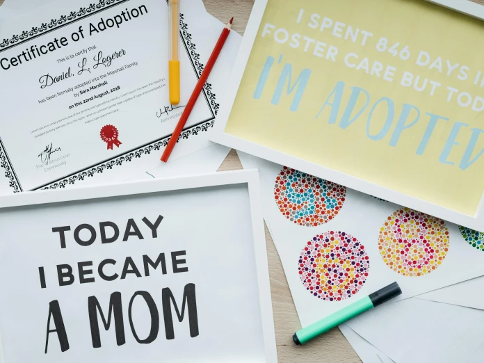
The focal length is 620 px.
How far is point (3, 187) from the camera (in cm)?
69.7
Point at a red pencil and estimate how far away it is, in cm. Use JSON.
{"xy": [196, 91], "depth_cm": 68.9}
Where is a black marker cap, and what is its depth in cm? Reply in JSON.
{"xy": [385, 294], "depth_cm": 68.7}
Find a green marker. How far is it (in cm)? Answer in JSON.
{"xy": [346, 313], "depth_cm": 69.1}
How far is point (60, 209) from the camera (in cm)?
68.8
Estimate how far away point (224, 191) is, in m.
0.688
